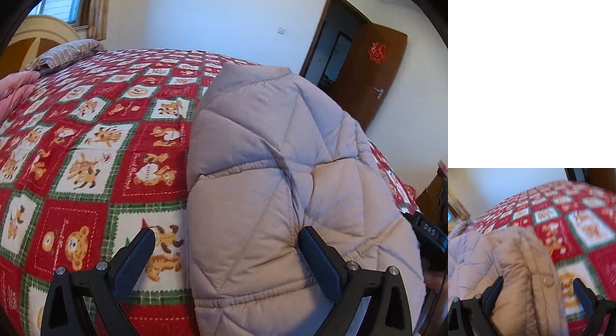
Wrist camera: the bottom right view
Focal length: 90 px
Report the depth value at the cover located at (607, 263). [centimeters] Roughly 10.1 cm from the viewpoint.
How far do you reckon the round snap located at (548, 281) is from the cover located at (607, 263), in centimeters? The distance is about 9.6 cm.
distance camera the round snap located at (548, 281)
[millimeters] 107 mm or so.
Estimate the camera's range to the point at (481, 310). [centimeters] 5.1 cm or so.
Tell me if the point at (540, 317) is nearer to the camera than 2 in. no
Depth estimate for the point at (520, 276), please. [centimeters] 9.9 cm from the camera.
